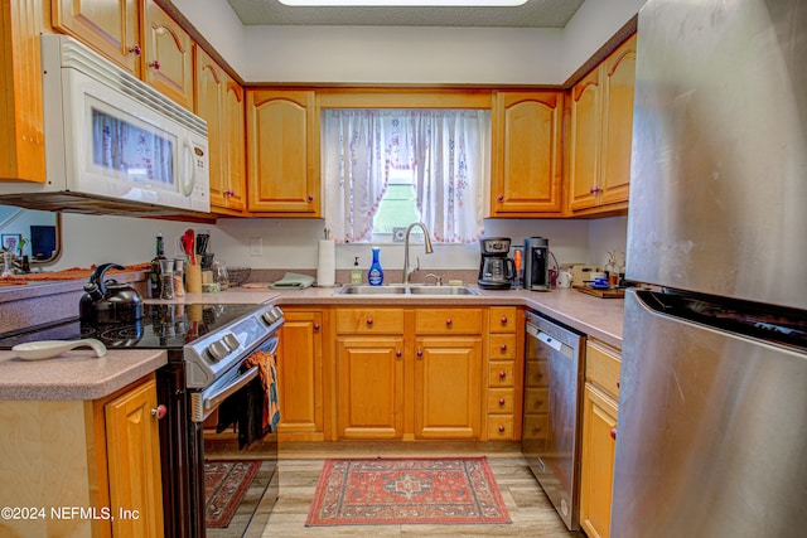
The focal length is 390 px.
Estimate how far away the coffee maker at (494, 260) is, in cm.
245.3
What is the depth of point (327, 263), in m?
2.54
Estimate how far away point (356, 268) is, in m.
2.66
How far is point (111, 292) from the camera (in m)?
1.35
